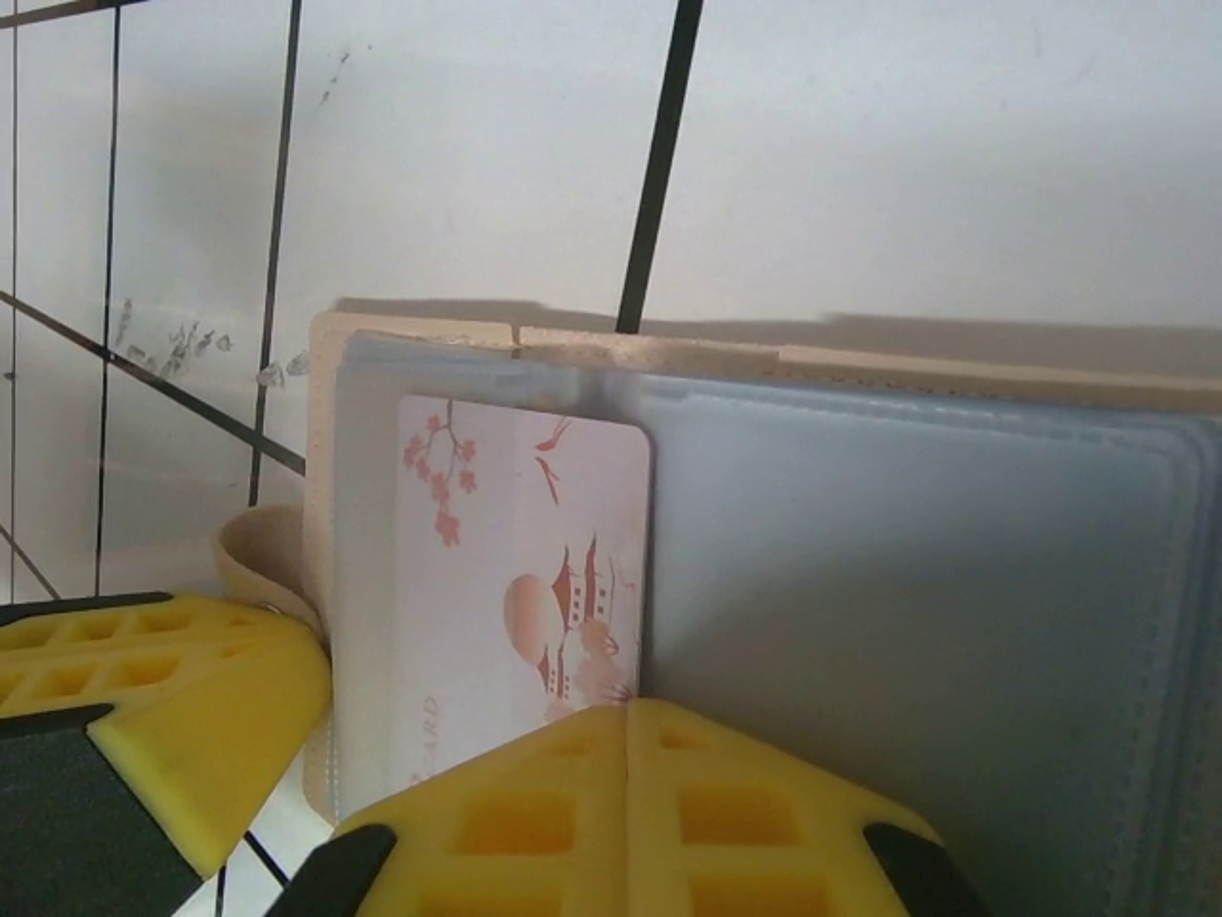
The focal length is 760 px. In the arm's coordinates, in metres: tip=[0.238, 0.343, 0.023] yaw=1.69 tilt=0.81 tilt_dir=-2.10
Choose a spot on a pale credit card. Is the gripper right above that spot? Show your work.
Pale credit card: pixel (524, 505)
Going straight down, the gripper lands at: (678, 720)
Error right in the image ≈ -0.020 m
Error up in the image ≈ 0.029 m
Image right, in the arm's axes = (cos(yaw), sin(yaw)) = (cos(1.69), sin(1.69)) = (-0.119, 0.993)
Image up, in the arm's axes = (-sin(yaw), cos(yaw)) = (-0.993, -0.119)
Move = error right * image right + error up * image up = -0.020 * (-0.119, 0.993) + 0.029 * (-0.993, -0.119) = (-0.026, -0.023) m
Target = tip + move = (0.238, 0.343) + (-0.026, -0.023) = (0.212, 0.320) m
Distance to move = sqrt((-0.026)^2 + (-0.023)^2) = 0.035 m
Lined up (within 0.02 m)? 0.035 >= 0.02, so no
